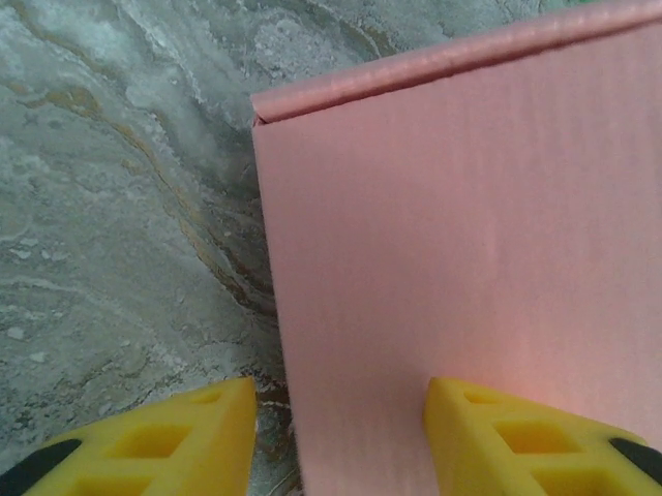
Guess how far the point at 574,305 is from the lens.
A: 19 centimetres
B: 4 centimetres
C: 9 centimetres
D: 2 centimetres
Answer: C
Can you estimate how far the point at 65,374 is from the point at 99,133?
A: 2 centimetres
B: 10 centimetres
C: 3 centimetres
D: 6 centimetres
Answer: D
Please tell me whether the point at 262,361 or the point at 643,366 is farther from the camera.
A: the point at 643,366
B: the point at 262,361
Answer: B
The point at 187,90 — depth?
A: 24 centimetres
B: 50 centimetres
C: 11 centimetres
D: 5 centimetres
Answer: C
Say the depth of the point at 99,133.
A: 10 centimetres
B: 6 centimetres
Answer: A
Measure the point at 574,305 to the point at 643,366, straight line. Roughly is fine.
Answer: 2 centimetres
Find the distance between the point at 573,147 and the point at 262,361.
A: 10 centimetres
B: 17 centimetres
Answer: A
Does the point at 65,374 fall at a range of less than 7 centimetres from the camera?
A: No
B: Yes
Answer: A
